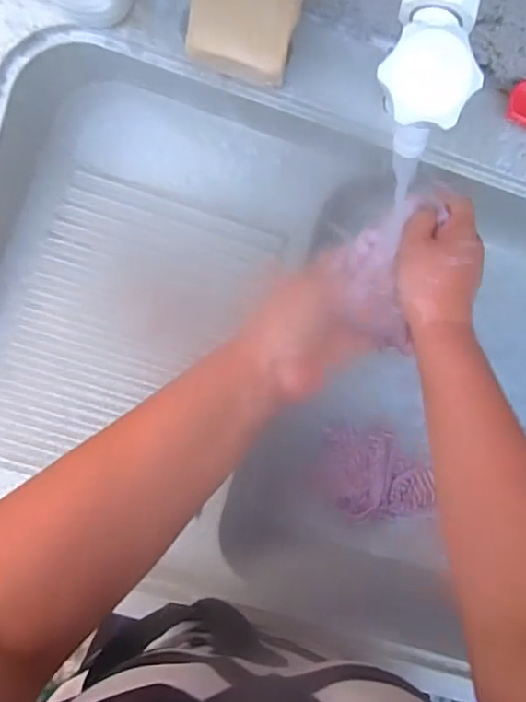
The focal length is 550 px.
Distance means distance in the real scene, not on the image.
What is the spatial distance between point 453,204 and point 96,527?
0.368m

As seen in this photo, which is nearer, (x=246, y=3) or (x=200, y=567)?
(x=246, y=3)

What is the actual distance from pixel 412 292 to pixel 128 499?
10.13 inches

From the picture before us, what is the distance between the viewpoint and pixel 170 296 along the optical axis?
0.605m

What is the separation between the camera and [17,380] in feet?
1.927

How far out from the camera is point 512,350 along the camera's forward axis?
0.704m

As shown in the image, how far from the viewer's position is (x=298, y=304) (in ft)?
1.317

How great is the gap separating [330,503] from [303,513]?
3.6 cm

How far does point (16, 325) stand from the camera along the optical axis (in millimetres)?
590

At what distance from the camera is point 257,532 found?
67.4 cm

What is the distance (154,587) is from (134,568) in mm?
212

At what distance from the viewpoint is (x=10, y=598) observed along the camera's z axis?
1.027ft

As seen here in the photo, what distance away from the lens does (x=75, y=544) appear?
1.105ft

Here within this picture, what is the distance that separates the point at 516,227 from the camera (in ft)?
2.218

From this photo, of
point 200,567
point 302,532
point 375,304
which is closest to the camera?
point 375,304

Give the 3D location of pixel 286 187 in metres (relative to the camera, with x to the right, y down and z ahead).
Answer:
(0.030, -0.172, 0.580)

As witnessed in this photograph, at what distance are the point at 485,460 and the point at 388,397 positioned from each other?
0.331 metres

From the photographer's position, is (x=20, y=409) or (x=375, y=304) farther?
(x=20, y=409)

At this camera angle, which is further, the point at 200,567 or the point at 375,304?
the point at 200,567

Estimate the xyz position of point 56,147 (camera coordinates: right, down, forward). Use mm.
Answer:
(-200, -206, 596)

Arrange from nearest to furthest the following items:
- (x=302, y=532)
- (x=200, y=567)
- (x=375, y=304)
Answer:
(x=375, y=304) < (x=200, y=567) < (x=302, y=532)

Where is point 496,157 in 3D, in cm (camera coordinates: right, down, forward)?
(22.0, -18.0, 48.3)

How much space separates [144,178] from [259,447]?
335 millimetres
